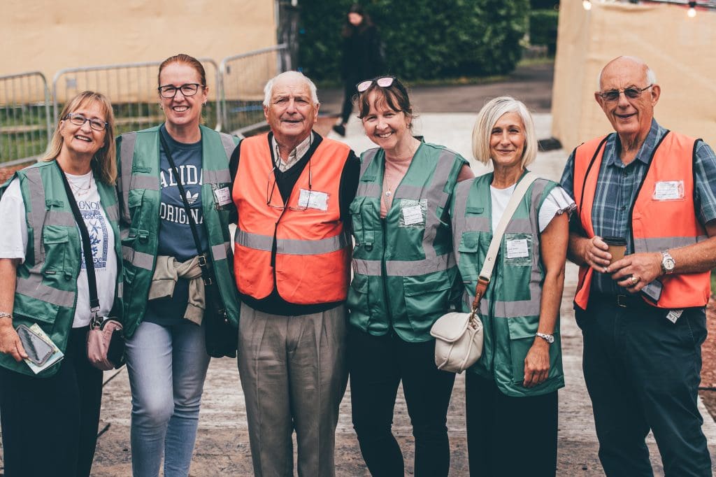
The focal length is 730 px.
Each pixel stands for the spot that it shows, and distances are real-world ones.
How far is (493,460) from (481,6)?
16.0 meters

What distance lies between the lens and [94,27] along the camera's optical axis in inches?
526

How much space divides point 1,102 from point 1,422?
32.0ft

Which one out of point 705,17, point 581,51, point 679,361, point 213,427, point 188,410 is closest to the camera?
point 679,361

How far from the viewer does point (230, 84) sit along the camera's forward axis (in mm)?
10445

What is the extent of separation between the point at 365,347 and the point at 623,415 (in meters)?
1.13

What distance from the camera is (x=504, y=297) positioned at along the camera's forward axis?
2975mm

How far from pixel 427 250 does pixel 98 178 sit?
145 cm

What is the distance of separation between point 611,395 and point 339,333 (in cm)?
120

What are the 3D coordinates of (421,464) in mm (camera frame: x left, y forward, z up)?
(-280, 3242, -1000)

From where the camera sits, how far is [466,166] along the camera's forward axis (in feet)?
10.8

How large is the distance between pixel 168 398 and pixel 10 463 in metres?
0.67

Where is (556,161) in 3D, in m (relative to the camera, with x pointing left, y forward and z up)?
(-2.51, 9.24, 0.97)

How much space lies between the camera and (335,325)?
3.29 m

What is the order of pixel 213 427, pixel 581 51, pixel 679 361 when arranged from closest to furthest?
pixel 679 361
pixel 213 427
pixel 581 51

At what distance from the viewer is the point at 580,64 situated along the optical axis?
853 centimetres

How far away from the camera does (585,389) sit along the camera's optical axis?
4777 millimetres

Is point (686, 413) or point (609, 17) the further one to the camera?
point (609, 17)

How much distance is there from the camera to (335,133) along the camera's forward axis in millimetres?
10781

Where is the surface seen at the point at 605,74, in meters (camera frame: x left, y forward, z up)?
(-1.01, 3.01, 0.67)

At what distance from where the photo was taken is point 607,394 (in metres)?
3.11

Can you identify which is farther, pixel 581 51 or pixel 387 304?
pixel 581 51

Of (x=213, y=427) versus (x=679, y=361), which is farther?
(x=213, y=427)
